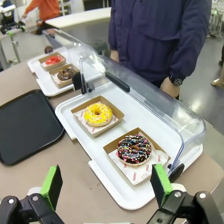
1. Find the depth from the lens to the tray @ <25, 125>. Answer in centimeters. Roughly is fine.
58cm
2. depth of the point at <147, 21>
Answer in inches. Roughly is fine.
24in
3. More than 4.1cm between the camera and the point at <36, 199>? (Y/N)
Y
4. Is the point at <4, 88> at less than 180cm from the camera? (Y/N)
Y
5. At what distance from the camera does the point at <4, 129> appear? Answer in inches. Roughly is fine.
22in
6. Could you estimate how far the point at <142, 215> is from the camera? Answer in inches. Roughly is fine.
14in
